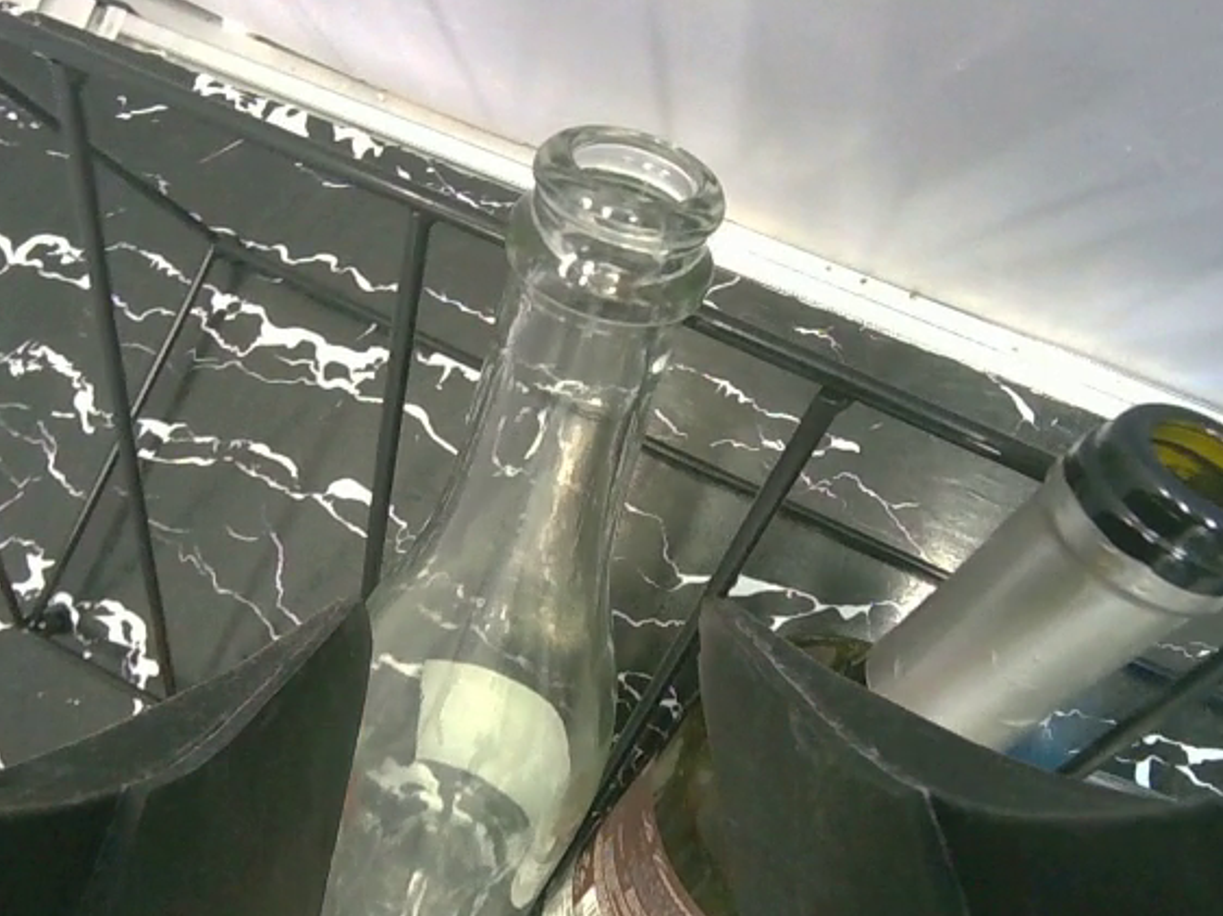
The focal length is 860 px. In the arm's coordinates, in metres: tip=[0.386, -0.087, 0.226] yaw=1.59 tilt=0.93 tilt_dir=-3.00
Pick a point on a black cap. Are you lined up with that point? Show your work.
Black cap: at (1152, 475)
Where the gripper would land, going straight down: (559, 613)
Offset right in the image ≈ 0.086 m
Offset up in the image ≈ 0.023 m
Image right, in the arm's axes = (cos(yaw), sin(yaw)) = (cos(1.59), sin(1.59)) = (-0.019, 1.000)
Image up, in the arm's axes = (-sin(yaw), cos(yaw)) = (-1.000, -0.019)
Move = offset right × image right + offset up × image up = 0.086 × (-0.019, 1.000) + 0.023 × (-1.000, -0.019) = (-0.025, 0.086) m
New position = tip + move = (0.386, -0.087) + (-0.025, 0.086) = (0.361, -0.001) m
Length of the move = √((-0.025)² + 0.086²) = 0.090 m
Lined up (within 0.02 m)? 0.090 ≥ 0.02, so no
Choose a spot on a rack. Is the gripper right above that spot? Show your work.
Rack: at (77, 55)
Where the gripper would land, going straight down: (559, 613)
Offset right in the image ≈ -0.094 m
Offset up in the image ≈ 0.112 m
Image right, in the arm's axes = (cos(yaw), sin(yaw)) = (cos(1.59), sin(1.59)) = (-0.019, 1.000)
Image up, in the arm's axes = (-sin(yaw), cos(yaw)) = (-1.000, -0.019)
Move = offset right × image right + offset up × image up = -0.094 × (-0.019, 1.000) + 0.112 × (-1.000, -0.019) = (-0.110, -0.096) m
New position = tip + move = (0.386, -0.087) + (-0.110, -0.096) = (0.276, -0.183) m
Length of the move = √((-0.110)² + (-0.096)²) = 0.146 m
Lined up (within 0.02 m)? 0.146 ≥ 0.02, so no
